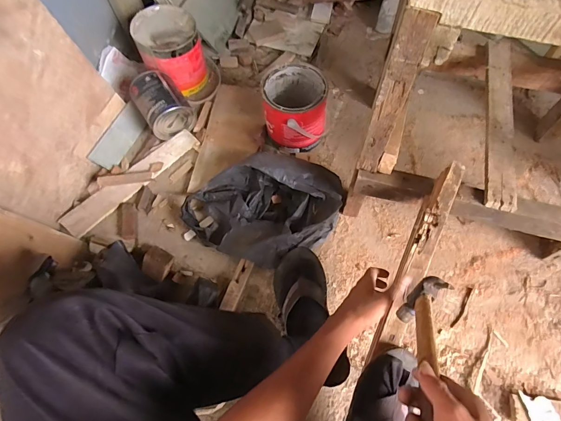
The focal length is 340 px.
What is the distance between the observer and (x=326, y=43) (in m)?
1.012

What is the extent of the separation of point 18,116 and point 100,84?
0.644ft

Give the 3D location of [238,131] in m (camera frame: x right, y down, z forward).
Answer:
(-0.107, -0.208, 0.902)

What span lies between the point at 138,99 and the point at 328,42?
566 mm

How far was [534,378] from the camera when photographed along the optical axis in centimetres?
63.3

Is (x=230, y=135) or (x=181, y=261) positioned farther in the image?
(x=230, y=135)

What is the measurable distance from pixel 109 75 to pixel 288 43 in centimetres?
50.4

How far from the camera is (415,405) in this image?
1.089ft

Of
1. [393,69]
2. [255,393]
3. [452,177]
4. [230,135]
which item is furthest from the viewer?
[230,135]

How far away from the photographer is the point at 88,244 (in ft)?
2.612

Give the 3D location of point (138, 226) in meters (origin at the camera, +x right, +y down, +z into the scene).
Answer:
(-0.313, 0.035, 0.792)

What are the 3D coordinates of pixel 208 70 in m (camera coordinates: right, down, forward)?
(-0.198, -0.397, 0.985)

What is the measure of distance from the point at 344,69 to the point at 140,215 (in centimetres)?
70.4

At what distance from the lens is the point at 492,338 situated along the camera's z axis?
64.8 cm

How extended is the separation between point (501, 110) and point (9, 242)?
0.971m

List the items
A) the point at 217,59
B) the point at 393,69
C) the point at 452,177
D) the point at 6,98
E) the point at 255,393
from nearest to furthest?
the point at 255,393 → the point at 393,69 → the point at 452,177 → the point at 6,98 → the point at 217,59

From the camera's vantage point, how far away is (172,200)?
821 mm

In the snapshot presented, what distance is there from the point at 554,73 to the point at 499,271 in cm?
46.9

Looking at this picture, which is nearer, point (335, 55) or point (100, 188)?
point (100, 188)

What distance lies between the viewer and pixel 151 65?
0.880 meters

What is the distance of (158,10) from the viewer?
870mm

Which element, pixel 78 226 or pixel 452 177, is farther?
pixel 78 226

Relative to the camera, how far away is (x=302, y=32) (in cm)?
104.9
